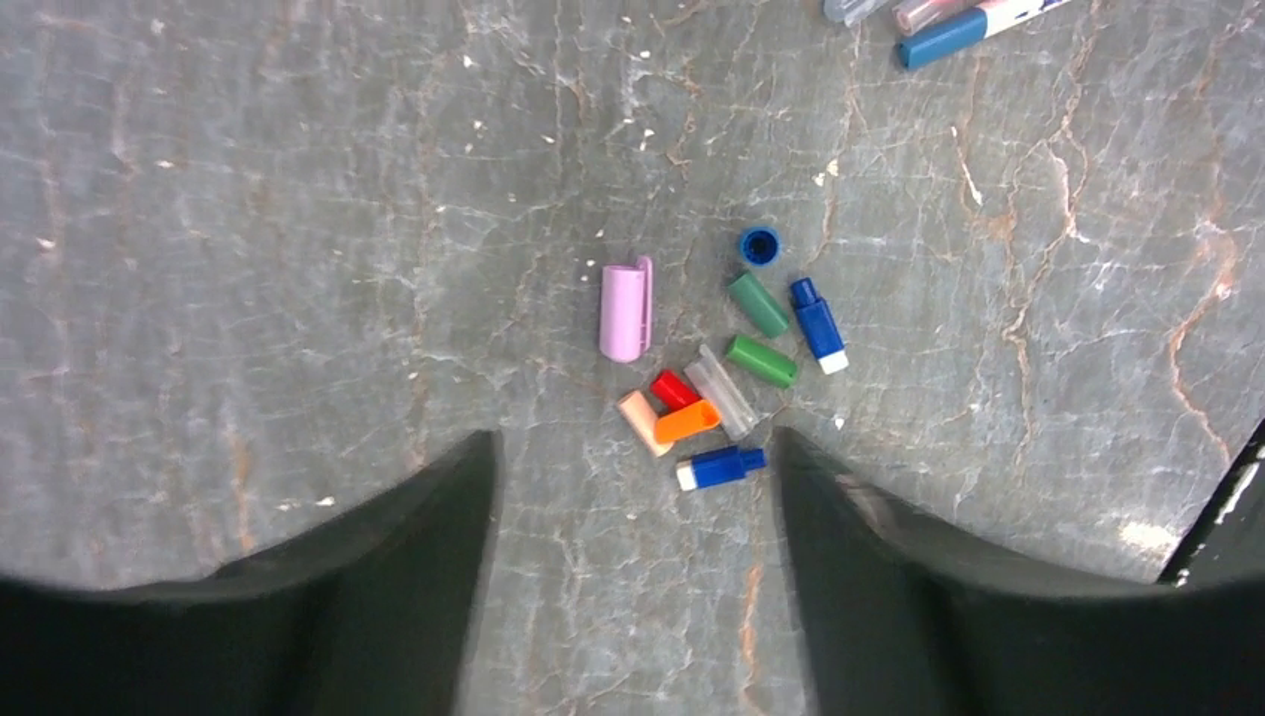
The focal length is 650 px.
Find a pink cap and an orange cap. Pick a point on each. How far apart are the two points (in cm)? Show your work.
Pink cap: at (625, 279), depth ~ 26.7 cm
Orange cap: at (695, 418), depth ~ 27.5 cm
Gap across the image ~ 6.5 cm
Depth gap = 27.5 - 26.7 = 0.8 cm
Straight-line distance = sqrt(gap across the image**2 + depth gap**2) = sqrt(6.5**2 + 0.8**2) = 6.5 cm
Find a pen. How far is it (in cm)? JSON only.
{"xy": [955, 36], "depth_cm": 24.4}
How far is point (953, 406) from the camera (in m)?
0.283
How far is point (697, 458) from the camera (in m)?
0.295
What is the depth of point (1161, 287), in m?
0.263
